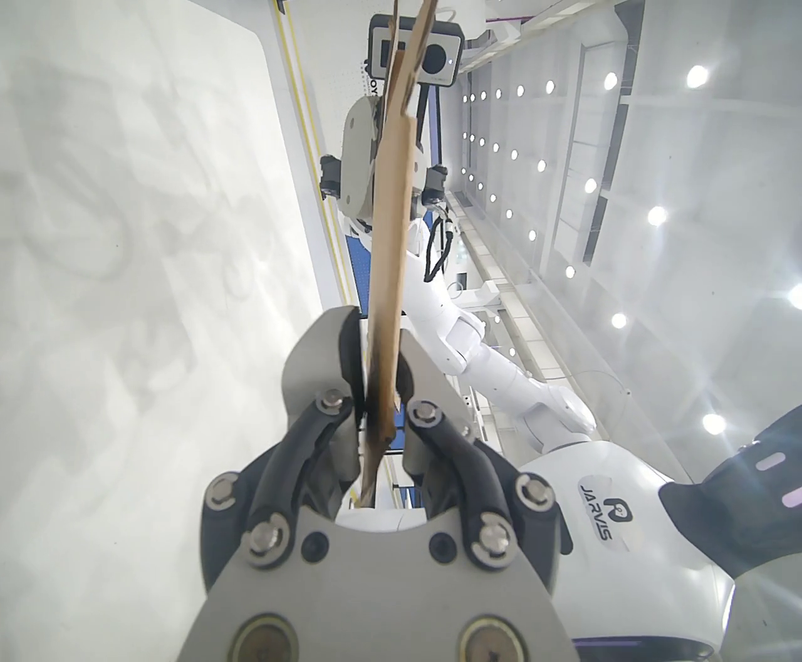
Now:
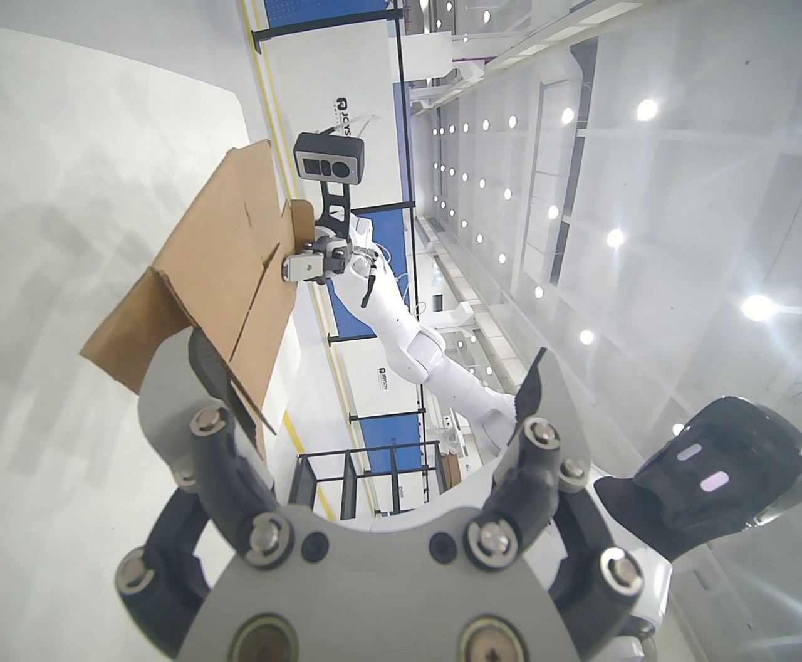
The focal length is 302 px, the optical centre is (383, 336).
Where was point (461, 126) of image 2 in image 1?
[493, 93]
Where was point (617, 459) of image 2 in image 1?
[643, 448]
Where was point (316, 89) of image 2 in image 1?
[340, 50]
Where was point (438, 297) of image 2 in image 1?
[463, 275]
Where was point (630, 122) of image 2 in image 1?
[679, 89]
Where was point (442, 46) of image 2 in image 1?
[474, 5]
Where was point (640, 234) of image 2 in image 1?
[683, 212]
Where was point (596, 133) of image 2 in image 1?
[640, 100]
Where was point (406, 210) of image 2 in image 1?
hidden
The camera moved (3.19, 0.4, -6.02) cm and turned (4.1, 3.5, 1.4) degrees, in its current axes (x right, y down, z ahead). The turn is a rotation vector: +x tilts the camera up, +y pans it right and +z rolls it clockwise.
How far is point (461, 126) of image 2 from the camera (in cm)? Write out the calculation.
Same point in image 1: (493, 93)
Lens distortion: too large to triangulate
Depth ≈ 613.2 cm
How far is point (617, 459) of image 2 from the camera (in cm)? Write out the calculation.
Same point in image 1: (643, 448)
Lens distortion: too large to triangulate
Depth ≈ 382.7 cm
